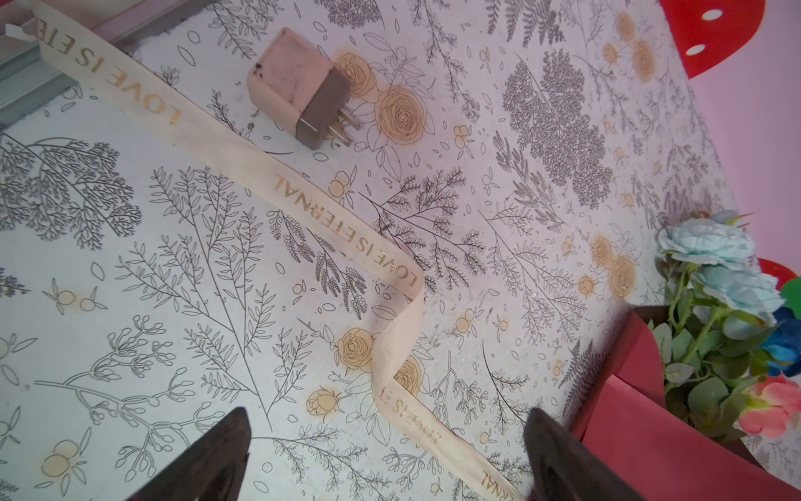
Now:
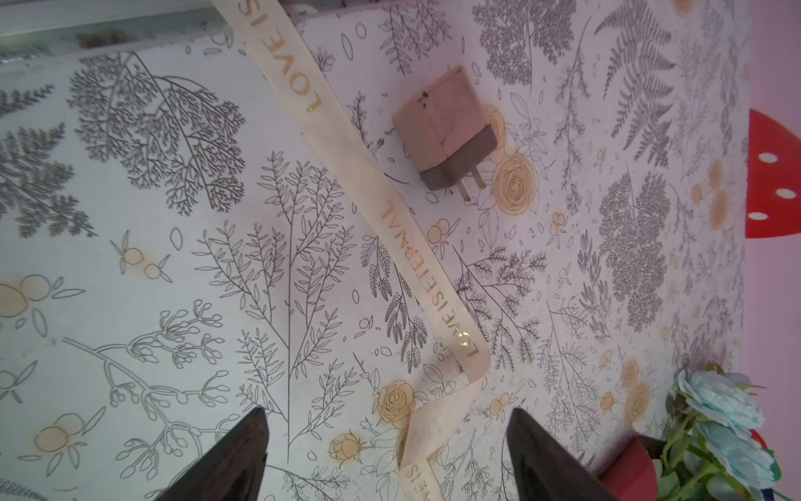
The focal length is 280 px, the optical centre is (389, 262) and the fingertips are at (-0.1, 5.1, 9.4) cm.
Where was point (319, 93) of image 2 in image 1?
[175, 104]
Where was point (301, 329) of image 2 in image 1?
[239, 312]
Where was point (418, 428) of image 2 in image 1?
[376, 361]
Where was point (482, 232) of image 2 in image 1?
[384, 170]
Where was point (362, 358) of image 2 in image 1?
[308, 320]
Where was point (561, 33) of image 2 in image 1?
out of view
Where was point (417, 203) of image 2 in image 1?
[307, 166]
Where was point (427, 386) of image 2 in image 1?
[383, 326]
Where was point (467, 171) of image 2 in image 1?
[335, 119]
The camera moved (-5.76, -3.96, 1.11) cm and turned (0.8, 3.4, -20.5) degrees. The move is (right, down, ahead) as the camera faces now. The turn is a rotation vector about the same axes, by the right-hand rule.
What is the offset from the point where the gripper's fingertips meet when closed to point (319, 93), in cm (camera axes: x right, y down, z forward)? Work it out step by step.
In image 1: (175, 104)
Lens distortion: small
With the camera's turn undone = (175, 104) rotated by (-0.8, -3.4, 20.5) degrees = (222, 33)
Shift in x = 222 - 319 = -97 px
Pixels from centre = 222 - 389 = -167 px
Depth = (focal length * move right - pixels from centre * move ahead) / shift = (280 * (-5.76) - (-167) * 1.11) / (-97) = (-1612.8 - (-185.37)) / (-97) = -1427.43 / (-97) = 14.7 cm
Right of the camera: about -3.6 cm
Down from the camera: about -8.4 cm
Offset = (right, down, depth) - fingertips = (-3.6, -8.4, 14.7) - (-0.1, 5.1, 9.4) = (-3.5, -13.5, 5.3) cm
Would the fingertips close on that exact spot? no
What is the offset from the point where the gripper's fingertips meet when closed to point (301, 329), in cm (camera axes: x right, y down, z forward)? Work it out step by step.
In image 1: (239, 312)
Lens distortion: small
With the camera's turn undone = (239, 312) rotated by (-0.8, -3.4, 20.5) degrees = (208, 257)
Shift in x = 208 - 301 = -93 px
Pixels from centre = 208 - 389 = -181 px
Depth = (focal length * move right - pixels from centre * move ahead) / shift = (280 * (-5.76) - (-181) * 1.11) / (-93) = (-1612.8 - (-200.91)) / (-93) = -1411.89 / (-93) = 15.2 cm
Right of the camera: about -4.8 cm
Down from the camera: about 3.4 cm
Offset = (right, down, depth) - fingertips = (-4.8, 3.4, 15.2) - (-0.1, 5.1, 9.4) = (-4.7, -1.7, 5.8) cm
Would the fingertips close on that exact spot? no
